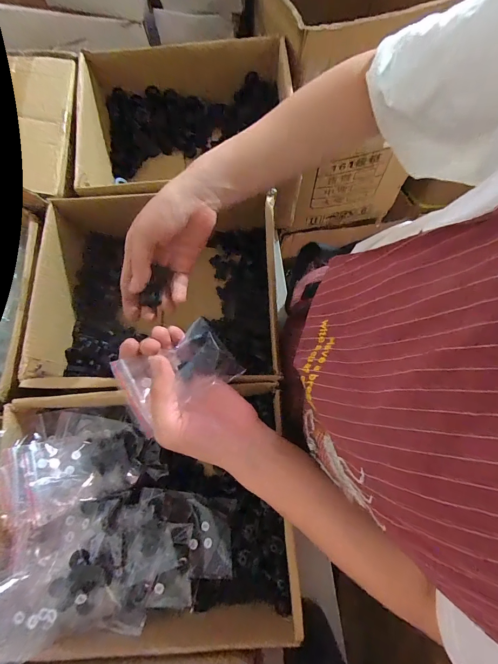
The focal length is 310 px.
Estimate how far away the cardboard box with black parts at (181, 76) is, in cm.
50.3
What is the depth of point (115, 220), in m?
0.385
